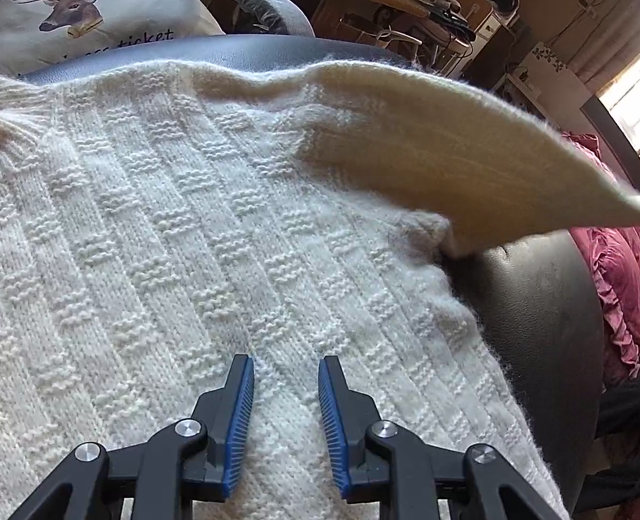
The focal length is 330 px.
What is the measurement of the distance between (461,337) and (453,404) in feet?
0.13

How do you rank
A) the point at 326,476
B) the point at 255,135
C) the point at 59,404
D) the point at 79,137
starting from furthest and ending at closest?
the point at 255,135 → the point at 79,137 → the point at 326,476 → the point at 59,404

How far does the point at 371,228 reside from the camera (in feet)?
0.60

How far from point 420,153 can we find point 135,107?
0.551 feet

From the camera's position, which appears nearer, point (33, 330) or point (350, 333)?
point (33, 330)

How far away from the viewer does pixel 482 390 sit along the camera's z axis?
0.17m

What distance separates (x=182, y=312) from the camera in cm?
12.2

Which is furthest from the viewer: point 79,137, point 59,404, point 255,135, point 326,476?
point 255,135

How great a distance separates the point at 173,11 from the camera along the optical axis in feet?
1.39

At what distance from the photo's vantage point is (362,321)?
15.5 centimetres

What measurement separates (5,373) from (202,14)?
648 mm

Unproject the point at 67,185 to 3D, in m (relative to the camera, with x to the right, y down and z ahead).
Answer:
(-0.116, -0.037, 0.120)

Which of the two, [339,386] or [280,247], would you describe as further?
[280,247]

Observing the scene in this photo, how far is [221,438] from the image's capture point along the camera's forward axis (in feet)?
0.24

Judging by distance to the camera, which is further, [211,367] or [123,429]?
[211,367]

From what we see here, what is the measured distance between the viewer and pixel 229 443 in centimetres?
7.2

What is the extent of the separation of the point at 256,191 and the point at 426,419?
0.14m

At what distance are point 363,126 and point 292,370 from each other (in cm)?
13.9

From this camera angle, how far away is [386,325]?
0.16 metres

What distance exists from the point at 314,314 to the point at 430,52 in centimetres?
179.0

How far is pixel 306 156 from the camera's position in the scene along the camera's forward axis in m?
0.19

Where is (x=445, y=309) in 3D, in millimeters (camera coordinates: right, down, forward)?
(72, 27, 179)

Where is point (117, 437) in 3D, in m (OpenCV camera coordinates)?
(-0.070, 0.063, 0.089)
